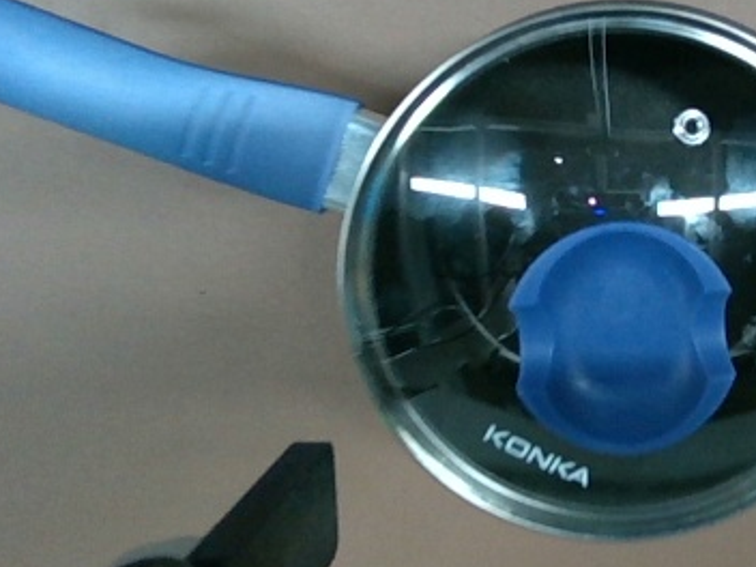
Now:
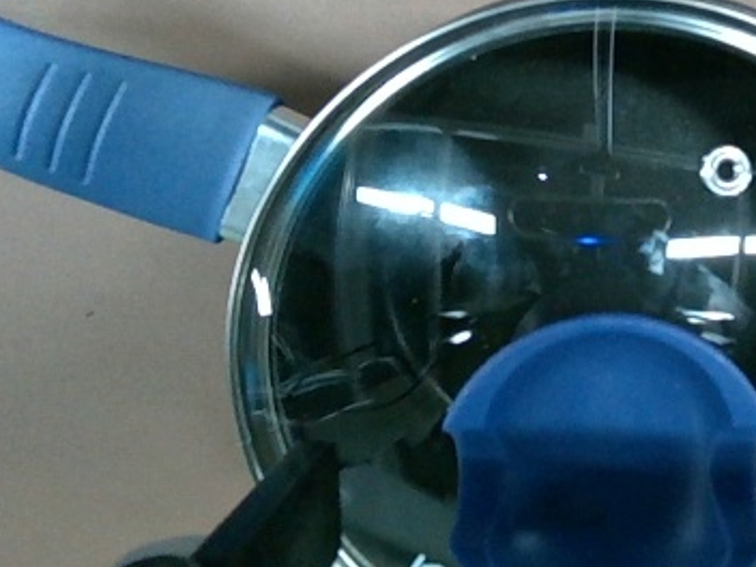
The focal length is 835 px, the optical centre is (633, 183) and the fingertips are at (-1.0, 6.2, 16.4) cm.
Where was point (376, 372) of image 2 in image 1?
[444, 317]
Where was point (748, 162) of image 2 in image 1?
[707, 119]
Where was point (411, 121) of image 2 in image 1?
[454, 118]
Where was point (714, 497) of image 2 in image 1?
[696, 345]
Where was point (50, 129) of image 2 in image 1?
[206, 134]
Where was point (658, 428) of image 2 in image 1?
[654, 299]
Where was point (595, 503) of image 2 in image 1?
[613, 357]
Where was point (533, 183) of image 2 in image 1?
[551, 166]
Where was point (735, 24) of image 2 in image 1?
[696, 24]
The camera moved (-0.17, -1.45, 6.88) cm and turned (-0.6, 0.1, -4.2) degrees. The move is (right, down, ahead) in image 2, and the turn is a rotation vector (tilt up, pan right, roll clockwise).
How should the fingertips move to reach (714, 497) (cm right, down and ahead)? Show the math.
Same point in image 1: (696, 345)
Lens distortion: small
With the camera's turn undone = (696, 345) rotated by (0.6, -0.1, 4.2) degrees = (683, 340)
Parallax in y = 340 − 497 = -157 px
Pixels from centre = 340 − 183 = 157 px
Depth = (focal length × move down − pixels from centre × move ahead) / parallax = (835 × (-1.45) − 157 × 6.88) / (-157) = (-1210.75 − 1080.16) / (-157) = -2290.91 / (-157) = 14.6 cm
Right of the camera = (x − centre x) × depth / focal length = (714 − 633) × 14.6 / 835 = 1.4 cm
Down from the camera = (y − centre y) × depth / focal length = (497 − 183) × 14.6 / 835 = 5.5 cm
Offset = (right, down, depth) − fingertips = (1.4, 5.5, 14.6) − (-1.0, 6.2, 16.4) = (2.4, -0.7, -1.8) cm
Would closing now pinch that exact spot? maybe
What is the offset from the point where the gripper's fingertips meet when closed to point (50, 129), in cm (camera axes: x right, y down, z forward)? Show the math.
Same point in image 1: (206, 134)
Lens distortion: small
With the camera's turn undone = (206, 134) rotated by (0.6, -0.1, 4.2) degrees = (209, 94)
Parallax in x = 209 − 50 = 159 px
Pixels from centre = 209 − 633 = -424 px
Depth = (focal length × move right − pixels from centre × move ahead) / parallax = (835 × (-0.17) − (-424) × 6.88) / 159 = (-141.95 − (-2917.12)) / 159 = 2775.17 / 159 = 17.5 cm
Right of the camera ≈ -12.4 cm
Down from the camera ≈ -1.1 cm
Offset = (right, down, depth) − fingertips = (-12.4, -1.1, 17.5) − (-1.0, 6.2, 16.4) = (-11.4, -7.3, 1.1) cm
Would closing now pinch that exact spot? no
